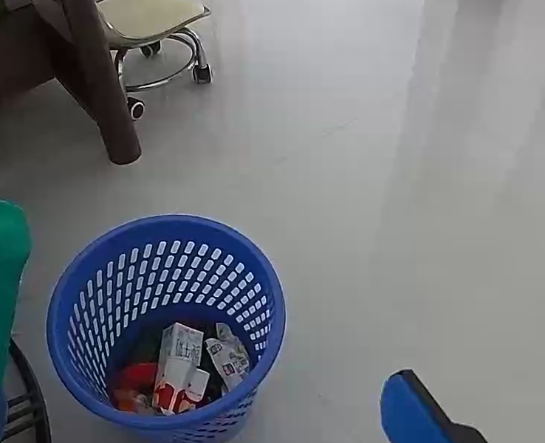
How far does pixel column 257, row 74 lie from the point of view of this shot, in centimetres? 119.7 cm or so.
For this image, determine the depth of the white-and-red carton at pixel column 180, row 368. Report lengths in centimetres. I'd say 57.2 cm.
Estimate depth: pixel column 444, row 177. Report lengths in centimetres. Approximately 98.1 cm.
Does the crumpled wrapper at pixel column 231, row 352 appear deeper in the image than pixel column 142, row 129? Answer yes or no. no
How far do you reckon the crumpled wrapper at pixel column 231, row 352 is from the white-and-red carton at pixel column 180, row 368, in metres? Estimated: 0.077 m.
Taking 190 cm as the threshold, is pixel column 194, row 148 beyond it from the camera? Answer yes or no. no
